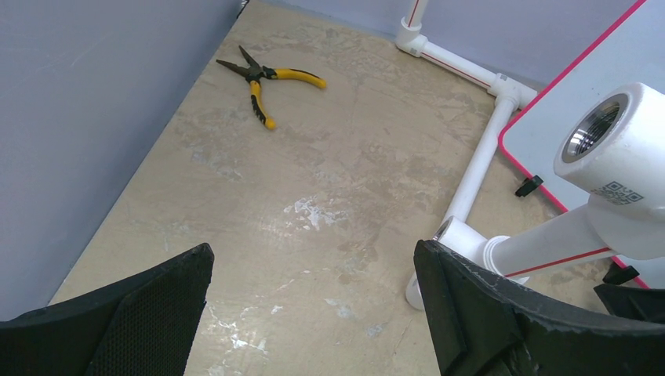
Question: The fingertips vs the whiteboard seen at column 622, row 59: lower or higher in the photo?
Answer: Lower.

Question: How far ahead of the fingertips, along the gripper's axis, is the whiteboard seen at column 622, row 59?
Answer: 26.7 centimetres.

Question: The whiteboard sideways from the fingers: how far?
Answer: Right 31.9 centimetres.

